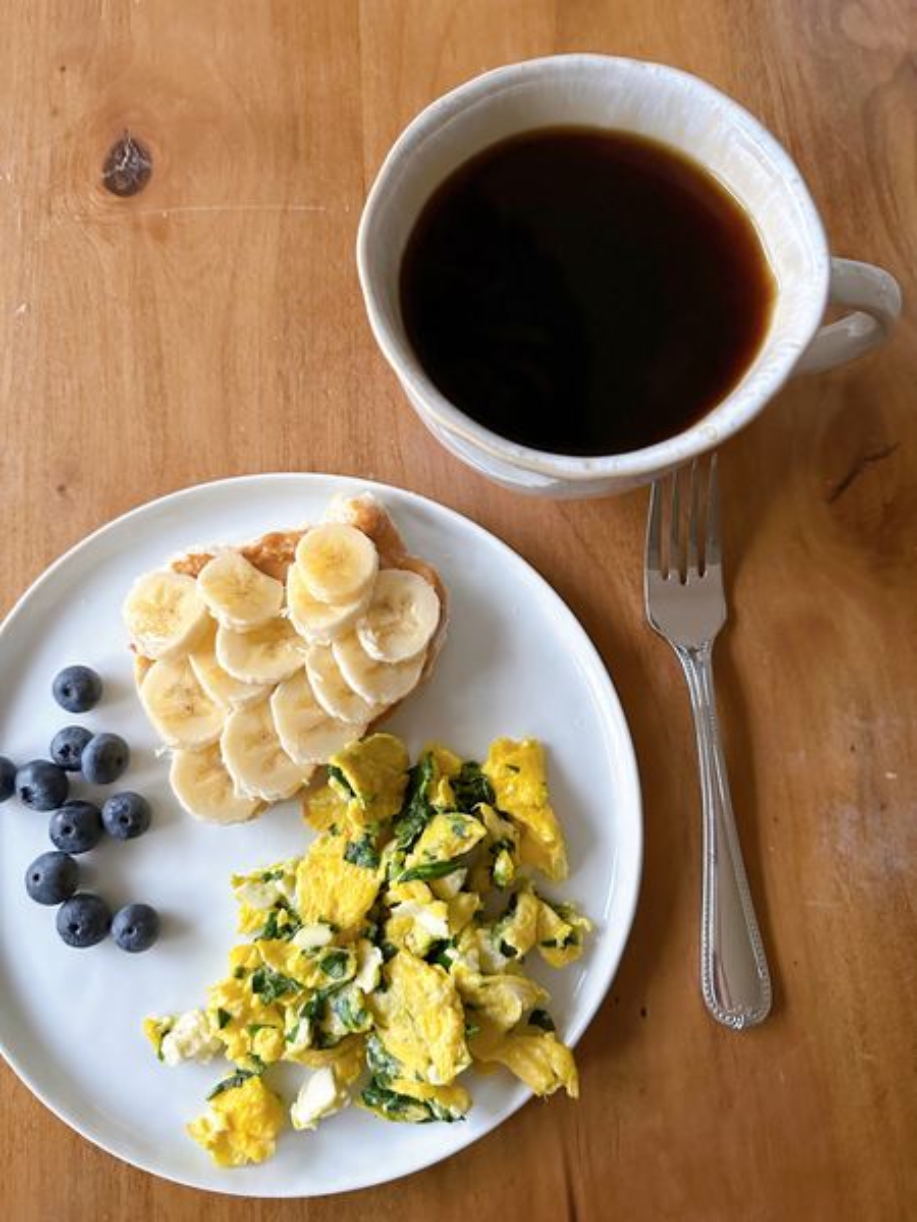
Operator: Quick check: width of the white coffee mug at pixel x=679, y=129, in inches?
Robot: My estimate is 4.6 inches.
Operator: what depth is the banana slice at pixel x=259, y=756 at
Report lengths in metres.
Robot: 0.519 metres.
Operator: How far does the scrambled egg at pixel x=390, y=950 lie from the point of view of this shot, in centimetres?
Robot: 51.9 centimetres.
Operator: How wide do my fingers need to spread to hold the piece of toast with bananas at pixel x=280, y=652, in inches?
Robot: Something like 3.7 inches.
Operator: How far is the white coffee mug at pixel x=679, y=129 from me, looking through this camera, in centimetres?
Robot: 47.0 centimetres, roughly.
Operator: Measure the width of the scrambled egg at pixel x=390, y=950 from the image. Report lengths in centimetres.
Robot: Best guess: 10.9 centimetres.
